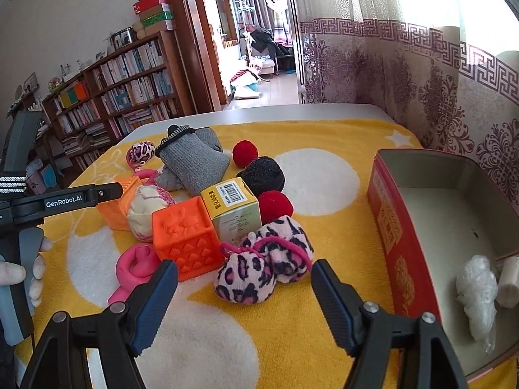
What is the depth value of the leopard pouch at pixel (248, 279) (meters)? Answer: Roughly 0.150 m.
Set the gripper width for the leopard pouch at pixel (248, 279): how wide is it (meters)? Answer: My estimate is 0.046 m.
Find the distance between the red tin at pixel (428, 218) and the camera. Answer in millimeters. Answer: Estimated at 190 mm.
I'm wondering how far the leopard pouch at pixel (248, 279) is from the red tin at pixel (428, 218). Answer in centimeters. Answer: roughly 21.9 cm
